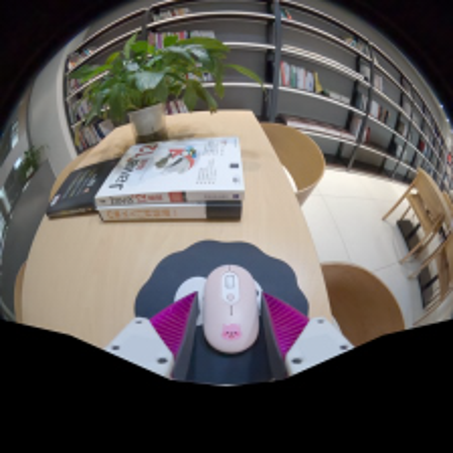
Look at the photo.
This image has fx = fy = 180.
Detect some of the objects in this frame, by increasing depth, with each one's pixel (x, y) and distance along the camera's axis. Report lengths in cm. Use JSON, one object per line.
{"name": "dark gray mouse pad", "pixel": [276, 278], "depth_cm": 21.9}
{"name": "thick white book", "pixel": [231, 209], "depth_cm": 26.6}
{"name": "thick white book", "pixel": [199, 168], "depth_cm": 28.6}
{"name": "wooden chair", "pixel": [122, 138], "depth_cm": 55.4}
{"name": "wooden chair", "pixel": [296, 150], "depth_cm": 59.4}

